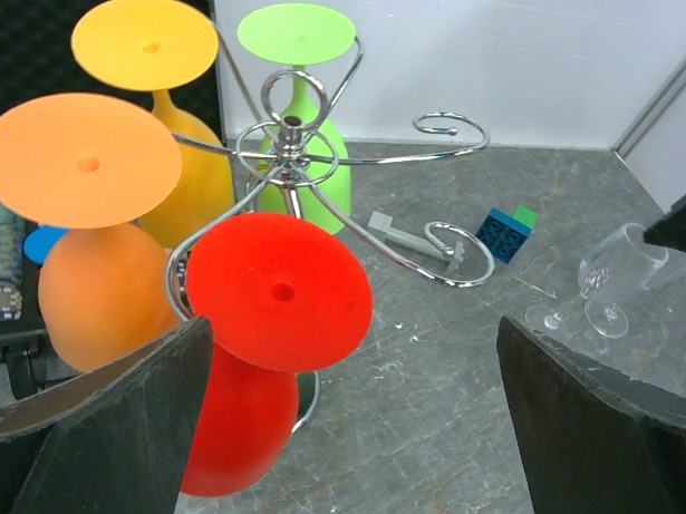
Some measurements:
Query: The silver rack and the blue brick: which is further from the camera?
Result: blue brick
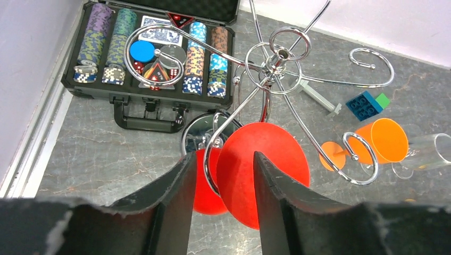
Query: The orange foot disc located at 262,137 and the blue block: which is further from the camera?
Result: blue block
